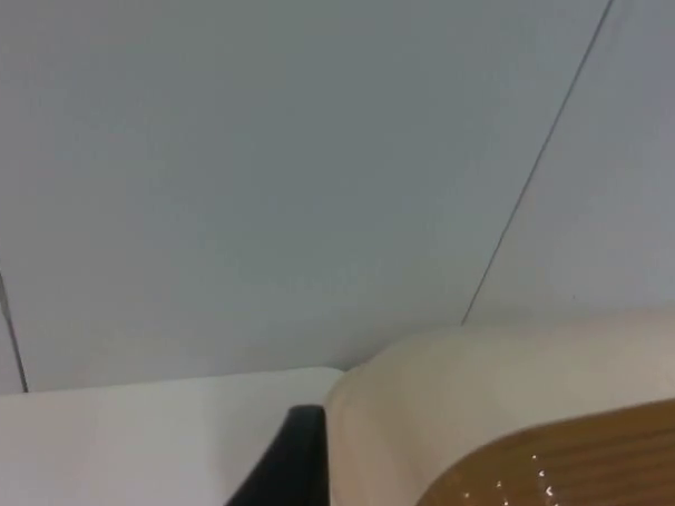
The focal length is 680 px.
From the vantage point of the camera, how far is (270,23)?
39.3cm

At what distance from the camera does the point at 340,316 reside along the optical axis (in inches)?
24.22

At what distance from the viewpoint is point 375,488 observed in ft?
1.293

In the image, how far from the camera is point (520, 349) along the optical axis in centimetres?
41.7

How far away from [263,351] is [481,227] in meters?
0.227

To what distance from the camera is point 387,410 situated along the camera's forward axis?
40.8cm

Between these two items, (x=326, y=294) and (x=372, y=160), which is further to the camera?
(x=326, y=294)

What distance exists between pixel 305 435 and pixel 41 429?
21.08 inches

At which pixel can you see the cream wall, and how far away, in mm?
(485, 395), 376 mm

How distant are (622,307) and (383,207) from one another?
35.2cm

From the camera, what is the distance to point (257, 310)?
581 mm

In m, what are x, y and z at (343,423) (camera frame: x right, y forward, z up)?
(0.004, 0.448, -0.112)

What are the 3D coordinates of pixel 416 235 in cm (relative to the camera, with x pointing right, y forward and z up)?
(6.5, 56.0, 1.5)

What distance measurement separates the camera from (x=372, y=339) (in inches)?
25.79

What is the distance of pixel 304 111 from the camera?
0.442 metres

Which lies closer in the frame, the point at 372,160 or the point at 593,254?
the point at 372,160

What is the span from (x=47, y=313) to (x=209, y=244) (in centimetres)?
13.6

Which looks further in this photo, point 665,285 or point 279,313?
point 665,285
